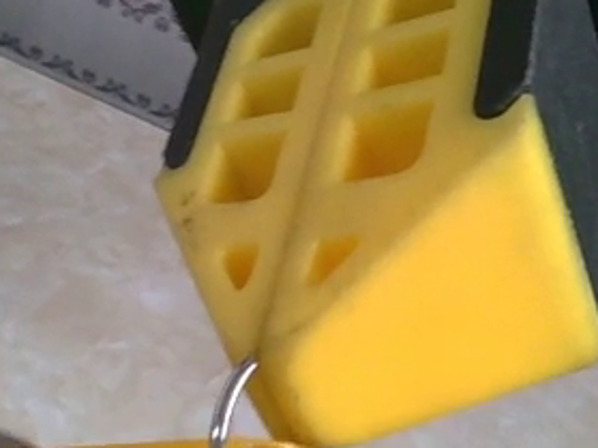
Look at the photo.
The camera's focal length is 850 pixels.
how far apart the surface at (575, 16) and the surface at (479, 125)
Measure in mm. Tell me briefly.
Somewhere around 27 mm.
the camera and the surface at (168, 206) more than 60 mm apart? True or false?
True
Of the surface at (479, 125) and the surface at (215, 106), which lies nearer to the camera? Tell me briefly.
The surface at (479, 125) is nearer.
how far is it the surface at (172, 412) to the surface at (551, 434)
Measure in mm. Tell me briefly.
~239 mm
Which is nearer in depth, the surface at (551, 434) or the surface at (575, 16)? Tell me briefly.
The closer one is the surface at (575, 16).
